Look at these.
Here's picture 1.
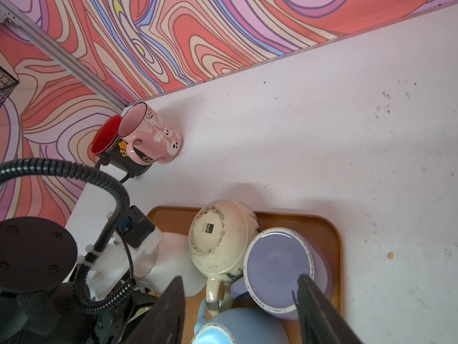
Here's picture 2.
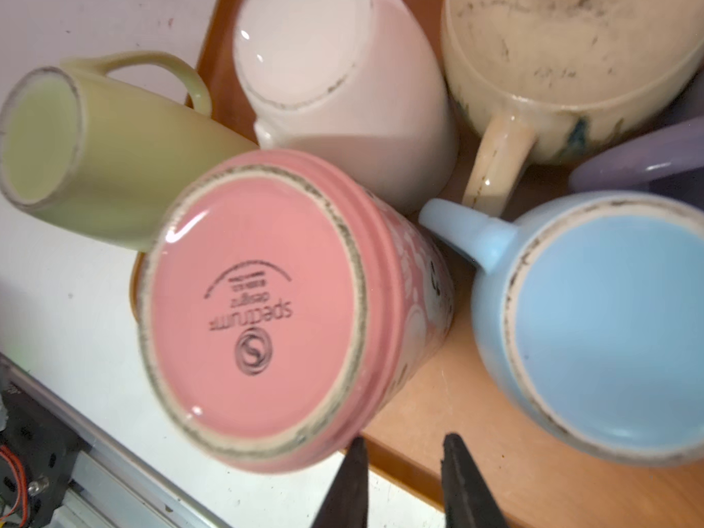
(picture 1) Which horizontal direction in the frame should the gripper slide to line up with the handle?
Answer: left
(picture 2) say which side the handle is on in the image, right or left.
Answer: right
